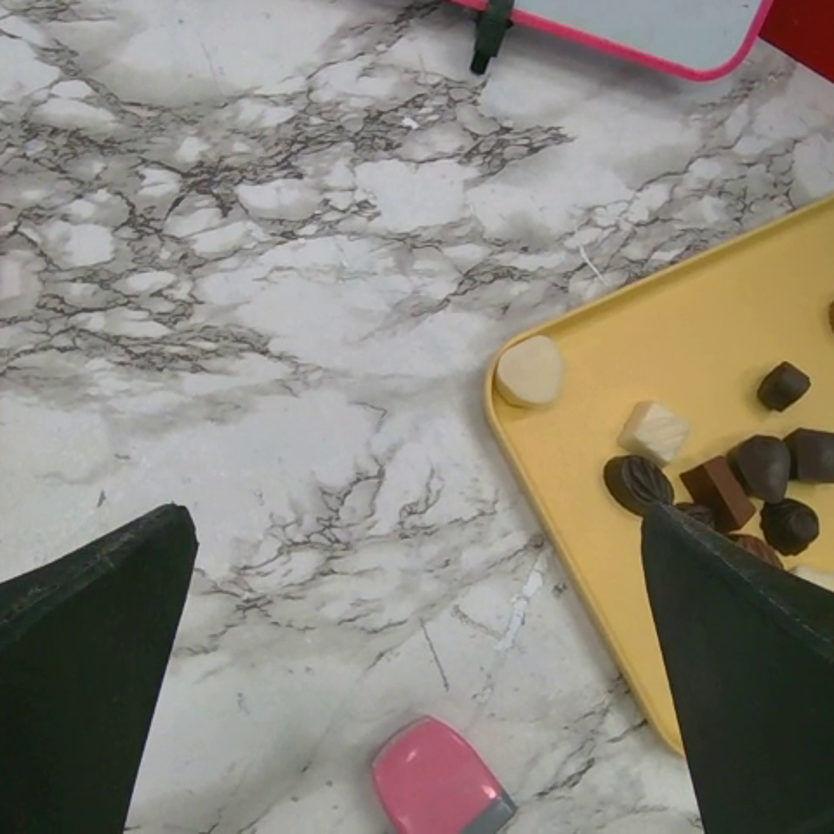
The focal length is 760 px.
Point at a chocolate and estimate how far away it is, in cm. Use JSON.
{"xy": [713, 485], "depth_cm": 36.0}
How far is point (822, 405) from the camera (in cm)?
40.8
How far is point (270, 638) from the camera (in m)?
0.317
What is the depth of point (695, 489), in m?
0.371
